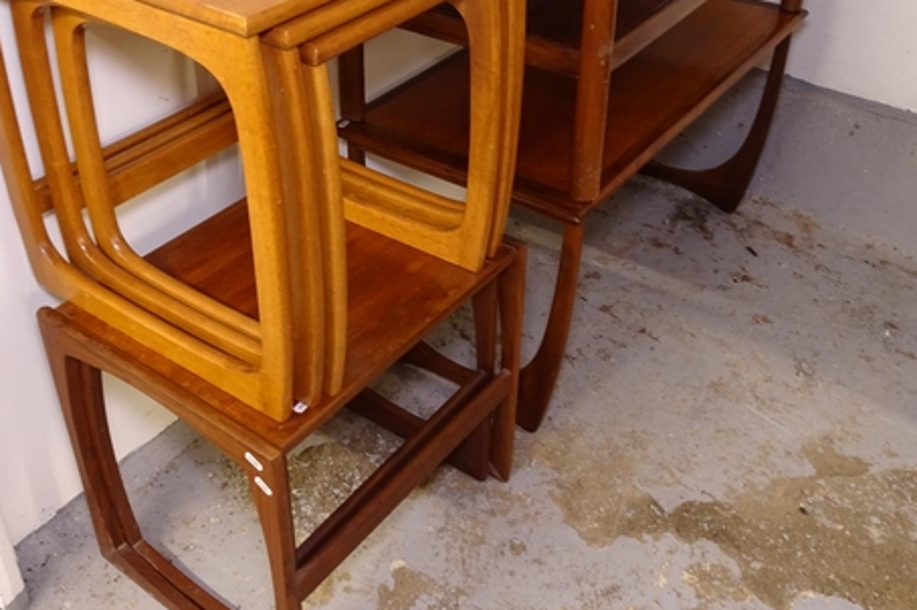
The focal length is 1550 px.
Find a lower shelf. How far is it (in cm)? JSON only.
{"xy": [550, 106], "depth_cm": 215.9}
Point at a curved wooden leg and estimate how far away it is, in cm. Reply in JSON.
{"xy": [154, 564], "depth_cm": 189.3}
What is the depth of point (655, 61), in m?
2.239
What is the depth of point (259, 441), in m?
1.580
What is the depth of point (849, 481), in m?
2.048
